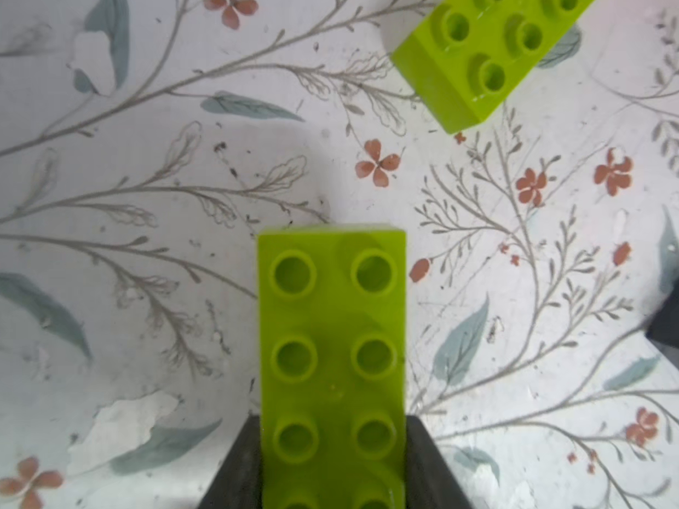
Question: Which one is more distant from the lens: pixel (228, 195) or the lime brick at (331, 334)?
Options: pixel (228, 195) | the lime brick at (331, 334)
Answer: pixel (228, 195)

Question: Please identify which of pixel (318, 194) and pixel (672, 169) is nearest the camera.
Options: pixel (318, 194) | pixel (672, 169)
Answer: pixel (318, 194)

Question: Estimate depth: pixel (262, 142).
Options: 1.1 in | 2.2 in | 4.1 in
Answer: 4.1 in

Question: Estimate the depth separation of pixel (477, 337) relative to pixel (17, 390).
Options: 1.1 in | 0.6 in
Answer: 1.1 in

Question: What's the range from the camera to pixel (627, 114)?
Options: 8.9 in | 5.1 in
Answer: 5.1 in

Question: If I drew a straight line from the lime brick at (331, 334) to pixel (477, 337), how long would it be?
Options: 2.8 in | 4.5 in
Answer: 2.8 in

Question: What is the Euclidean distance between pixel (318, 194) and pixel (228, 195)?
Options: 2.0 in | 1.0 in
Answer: 1.0 in

